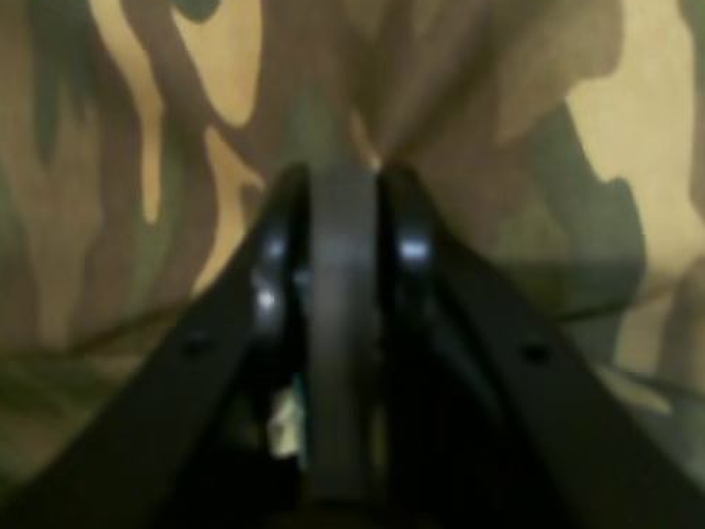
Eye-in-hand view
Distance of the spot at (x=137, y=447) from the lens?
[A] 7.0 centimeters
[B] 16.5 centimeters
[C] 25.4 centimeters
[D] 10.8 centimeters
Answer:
[A]
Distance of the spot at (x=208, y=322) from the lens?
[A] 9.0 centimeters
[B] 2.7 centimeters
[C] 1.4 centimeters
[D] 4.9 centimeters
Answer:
[A]
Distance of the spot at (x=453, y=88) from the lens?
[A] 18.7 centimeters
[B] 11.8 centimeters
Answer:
[B]
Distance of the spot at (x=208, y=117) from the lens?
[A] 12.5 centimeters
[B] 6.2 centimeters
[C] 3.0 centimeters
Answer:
[A]
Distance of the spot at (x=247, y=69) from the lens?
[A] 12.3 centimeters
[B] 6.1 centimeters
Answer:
[A]
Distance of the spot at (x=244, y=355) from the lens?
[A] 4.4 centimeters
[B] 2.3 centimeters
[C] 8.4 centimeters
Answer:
[C]
